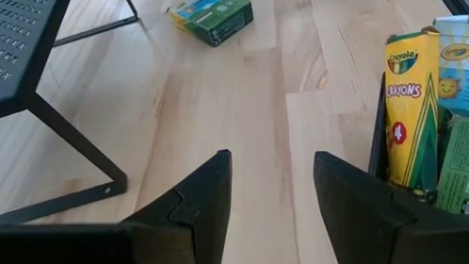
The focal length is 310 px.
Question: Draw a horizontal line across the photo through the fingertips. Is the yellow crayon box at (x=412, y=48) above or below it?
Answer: above

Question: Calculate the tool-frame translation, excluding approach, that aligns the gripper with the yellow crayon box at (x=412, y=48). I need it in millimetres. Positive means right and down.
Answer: 93, -29

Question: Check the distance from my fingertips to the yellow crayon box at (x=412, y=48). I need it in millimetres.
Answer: 137

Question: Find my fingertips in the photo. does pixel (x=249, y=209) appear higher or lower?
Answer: lower

